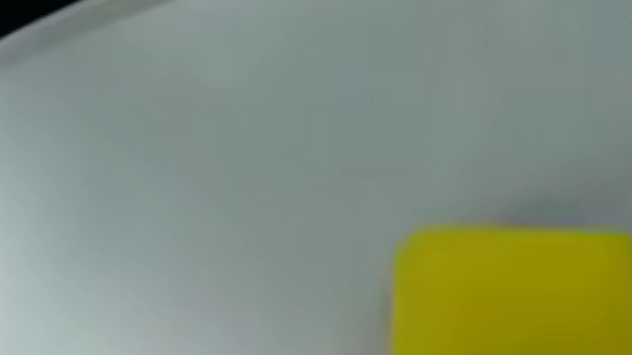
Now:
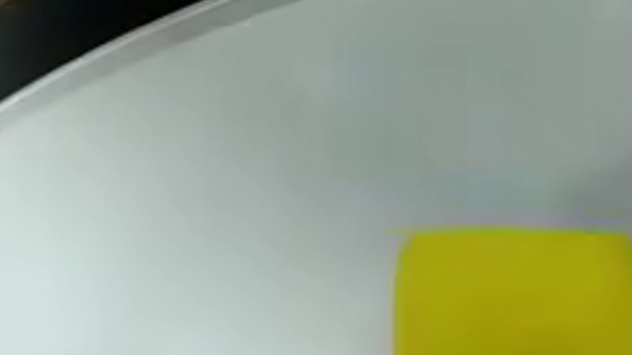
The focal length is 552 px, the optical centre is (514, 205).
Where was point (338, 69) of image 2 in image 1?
[92, 112]
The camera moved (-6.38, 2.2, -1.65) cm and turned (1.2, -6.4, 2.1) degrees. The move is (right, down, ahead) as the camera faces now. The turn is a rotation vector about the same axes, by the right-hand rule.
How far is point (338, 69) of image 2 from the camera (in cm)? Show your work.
Match in image 1: (92, 112)
Lens distortion: too large to triangulate
Estimated depth ≈ 17.0 cm
